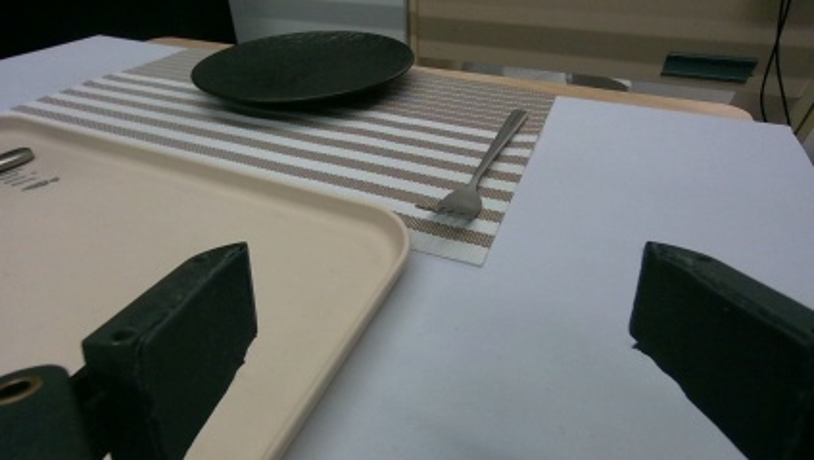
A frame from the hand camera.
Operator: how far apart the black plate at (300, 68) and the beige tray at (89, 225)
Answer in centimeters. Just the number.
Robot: 25.8
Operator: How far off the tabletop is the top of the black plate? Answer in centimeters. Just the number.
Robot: 2.3
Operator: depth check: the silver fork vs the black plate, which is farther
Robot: black plate
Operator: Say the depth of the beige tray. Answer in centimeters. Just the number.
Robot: 23.3
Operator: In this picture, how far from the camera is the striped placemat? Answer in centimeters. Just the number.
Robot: 31.7
